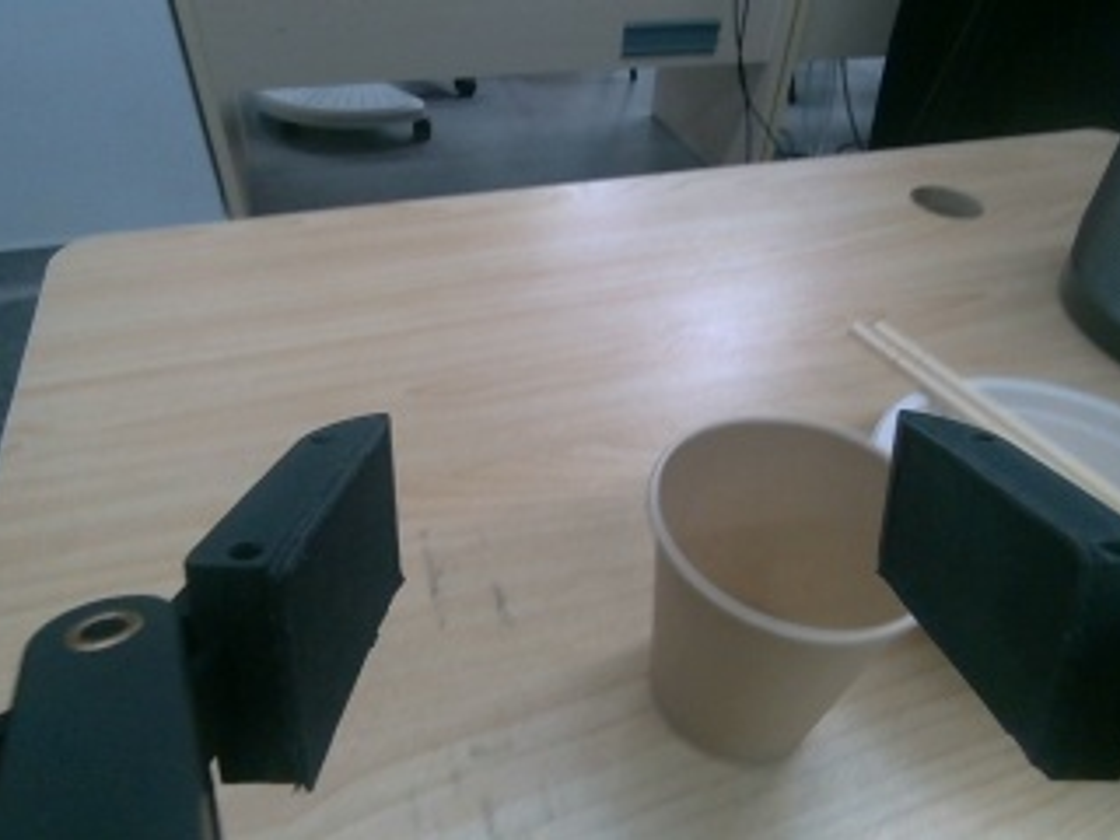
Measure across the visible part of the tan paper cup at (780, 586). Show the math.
Real span ≈ 9.4 cm
Endpoints: (777, 420), (784, 753)
Span in the image = sqrt((784 - 777)^2 + (753 - 420)^2) = 333 px
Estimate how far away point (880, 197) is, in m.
0.514
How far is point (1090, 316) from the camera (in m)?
0.400
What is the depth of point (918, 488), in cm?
9.5
